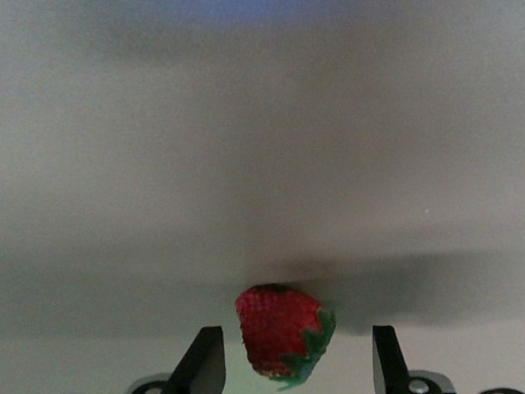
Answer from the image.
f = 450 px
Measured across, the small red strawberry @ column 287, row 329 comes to 3.4 centimeters.
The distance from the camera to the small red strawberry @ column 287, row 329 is 15.6 centimeters.
